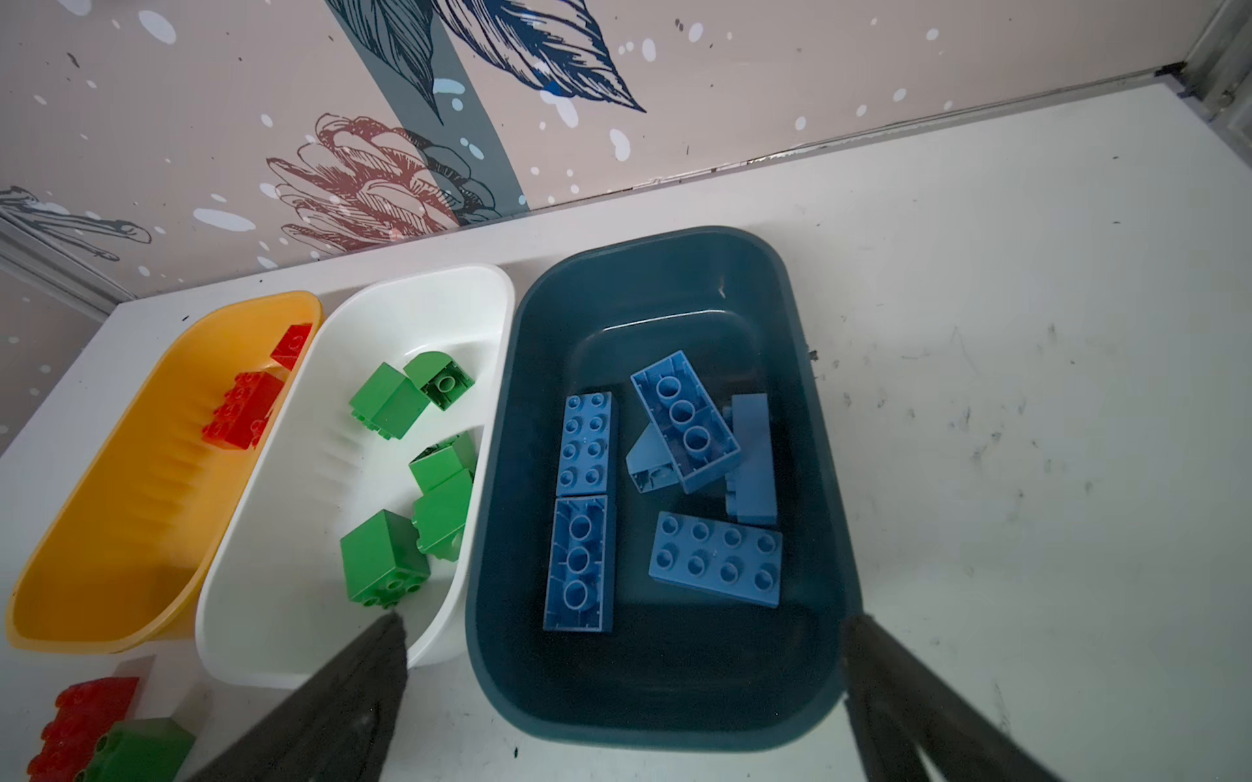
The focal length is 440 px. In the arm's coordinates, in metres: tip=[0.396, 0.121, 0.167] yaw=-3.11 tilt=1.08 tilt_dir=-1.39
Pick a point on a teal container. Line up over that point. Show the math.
Teal container: at (711, 672)
Where the gripper would land: (706, 670)
Error right in the picture: about 0.002 m
Error up in the picture: about -0.001 m
Picture right, in the arm's axes = (cos(yaw), sin(yaw)) = (cos(-3.11), sin(-3.11)) = (-1.000, -0.032)
Picture up, in the arm's axes = (-sin(yaw), cos(yaw)) = (0.032, -1.000)
Move = error right * picture right + error up * picture up = 0.002 * (-1.000, -0.032) + (-0.001) * (0.032, -1.000) = (-0.002, 0.001) m
New position = tip + move = (0.396, 0.121) + (-0.002, 0.001) = (0.394, 0.122) m
Length of the move = sqrt((-0.002)^2 + 0.001^2) = 0.002 m
Lined up already (within 0.02 m)? 0.002 < 0.02, so yes
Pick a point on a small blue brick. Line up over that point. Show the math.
Small blue brick: at (719, 558)
Where the gripper would land: (706, 670)
Error right in the picture: about 0.014 m
Error up in the picture: about 0.044 m
Picture right, in the arm's axes = (cos(yaw), sin(yaw)) = (cos(-3.11), sin(-3.11)) = (-1.000, -0.032)
Picture up, in the arm's axes = (-sin(yaw), cos(yaw)) = (0.032, -1.000)
Move = error right * picture right + error up * picture up = 0.014 * (-1.000, -0.032) + 0.044 * (0.032, -1.000) = (-0.013, -0.044) m
New position = tip + move = (0.396, 0.121) + (-0.013, -0.044) = (0.383, 0.077) m
Length of the move = sqrt((-0.013)^2 + (-0.044)^2) = 0.046 m
Lined up already (within 0.02 m)? 0.046 >= 0.02, so no
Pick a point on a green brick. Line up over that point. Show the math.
Green brick: at (385, 563)
Where the gripper would land: (706, 670)
Error right in the picture: about -0.173 m
Error up in the picture: about 0.052 m
Picture right, in the arm's axes = (cos(yaw), sin(yaw)) = (cos(-3.11), sin(-3.11)) = (-1.000, -0.032)
Picture up, in the arm's axes = (-sin(yaw), cos(yaw)) = (0.032, -1.000)
Move = error right * picture right + error up * picture up = -0.173 * (-1.000, -0.032) + 0.052 * (0.032, -1.000) = (0.175, -0.046) m
New position = tip + move = (0.396, 0.121) + (0.175, -0.046) = (0.571, 0.075) m
Length of the move = sqrt(0.175^2 + (-0.046)^2) = 0.181 m
Lined up already (within 0.02 m)? 0.181 >= 0.02, so no
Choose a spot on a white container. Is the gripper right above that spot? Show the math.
White container: at (276, 617)
Where the gripper would land: (706, 670)
Error right in the picture: about -0.245 m
Error up in the picture: about 0.029 m
Picture right, in the arm's axes = (cos(yaw), sin(yaw)) = (cos(-3.11), sin(-3.11)) = (-1.000, -0.032)
Picture up, in the arm's axes = (-sin(yaw), cos(yaw)) = (0.032, -1.000)
Move = error right * picture right + error up * picture up = -0.245 * (-1.000, -0.032) + 0.029 * (0.032, -1.000) = (0.246, -0.021) m
New position = tip + move = (0.396, 0.121) + (0.246, -0.021) = (0.642, 0.100) m
Length of the move = sqrt(0.246^2 + (-0.021)^2) = 0.247 m
Lined up (within 0.02 m)? 0.247 >= 0.02, so no
